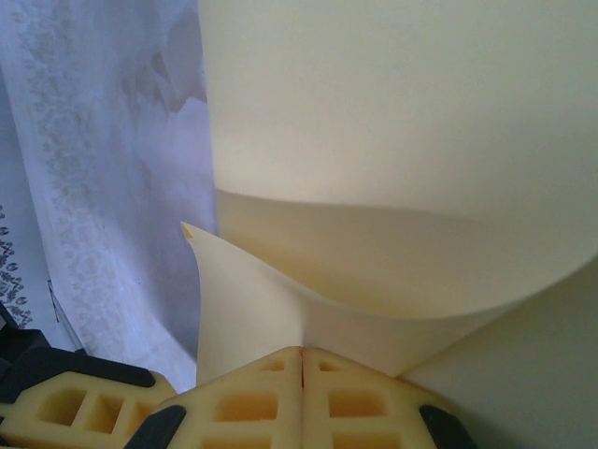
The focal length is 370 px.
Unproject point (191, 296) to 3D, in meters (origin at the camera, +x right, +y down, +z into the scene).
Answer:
(-0.044, 0.028, 0.148)

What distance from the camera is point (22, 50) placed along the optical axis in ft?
1.06

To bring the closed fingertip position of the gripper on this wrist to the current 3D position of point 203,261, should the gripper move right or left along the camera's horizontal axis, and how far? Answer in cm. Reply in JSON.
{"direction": "left", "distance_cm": 3.4}

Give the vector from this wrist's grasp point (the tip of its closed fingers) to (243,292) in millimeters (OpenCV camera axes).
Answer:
(-17, -16, 17)

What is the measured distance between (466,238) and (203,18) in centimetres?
8.9

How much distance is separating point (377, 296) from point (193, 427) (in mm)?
40

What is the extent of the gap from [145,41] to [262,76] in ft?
0.23

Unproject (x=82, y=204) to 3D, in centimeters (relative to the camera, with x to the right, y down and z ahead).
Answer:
(-16.0, -1.8, 27.0)

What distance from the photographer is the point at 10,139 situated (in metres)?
0.53

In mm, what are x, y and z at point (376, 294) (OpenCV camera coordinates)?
(15, 13, 74)

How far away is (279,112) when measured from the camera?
0.276ft

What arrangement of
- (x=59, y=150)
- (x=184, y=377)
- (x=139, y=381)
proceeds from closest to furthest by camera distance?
(x=139, y=381)
(x=184, y=377)
(x=59, y=150)

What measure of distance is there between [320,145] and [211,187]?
51 mm

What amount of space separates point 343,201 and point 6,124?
0.63 metres

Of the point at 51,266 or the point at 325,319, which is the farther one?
the point at 51,266

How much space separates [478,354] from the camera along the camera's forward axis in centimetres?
6.0

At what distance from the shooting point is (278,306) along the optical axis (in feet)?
0.32

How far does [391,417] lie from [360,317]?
0.02 metres

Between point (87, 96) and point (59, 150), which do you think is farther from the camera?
point (59, 150)

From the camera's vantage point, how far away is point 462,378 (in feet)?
0.21

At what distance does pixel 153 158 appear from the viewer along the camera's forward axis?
0.482 ft

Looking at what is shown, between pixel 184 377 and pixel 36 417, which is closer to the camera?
pixel 36 417

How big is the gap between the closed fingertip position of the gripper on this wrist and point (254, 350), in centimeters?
2.4

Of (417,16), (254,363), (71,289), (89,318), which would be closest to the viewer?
(417,16)

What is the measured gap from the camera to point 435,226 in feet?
0.20

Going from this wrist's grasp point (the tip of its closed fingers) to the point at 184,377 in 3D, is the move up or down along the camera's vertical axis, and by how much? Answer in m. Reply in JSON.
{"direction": "down", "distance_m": 0.036}

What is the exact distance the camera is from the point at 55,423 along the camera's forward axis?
0.339 feet
